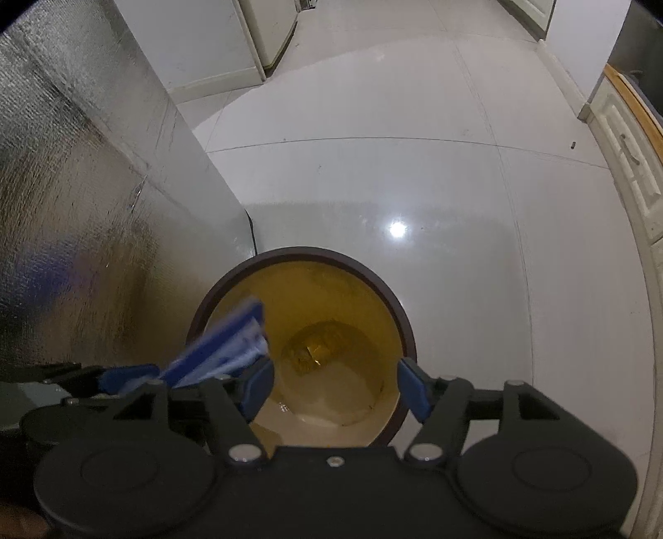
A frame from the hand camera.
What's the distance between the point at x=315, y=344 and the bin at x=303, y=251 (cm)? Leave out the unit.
25
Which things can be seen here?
Gripper, bin, blue and white item, tiled floor, cabinets, silvery panel
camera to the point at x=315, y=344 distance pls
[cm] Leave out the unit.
54
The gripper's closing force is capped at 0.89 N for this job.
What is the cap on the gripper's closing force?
0.89 N
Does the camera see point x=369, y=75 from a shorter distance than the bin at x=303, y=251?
No.
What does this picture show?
A gripper holds a blurry blue and white item by a round bin on a pale tiled floor, with cabinets to the right and a shiny silvery surface to the left.
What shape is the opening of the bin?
The bin's opening is round.
